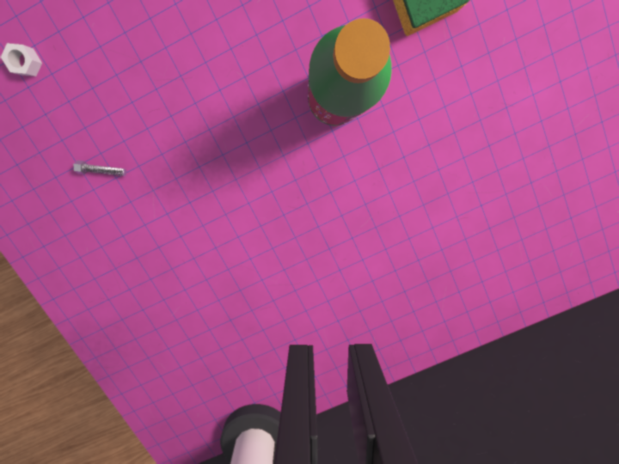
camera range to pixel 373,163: 37 centimeters
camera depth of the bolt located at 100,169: 36 centimeters
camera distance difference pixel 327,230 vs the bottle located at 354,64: 20 centimeters
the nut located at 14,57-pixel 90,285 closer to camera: The nut located at 14,57
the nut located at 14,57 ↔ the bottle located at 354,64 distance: 36 centimeters
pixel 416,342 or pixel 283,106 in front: Pixel 283,106
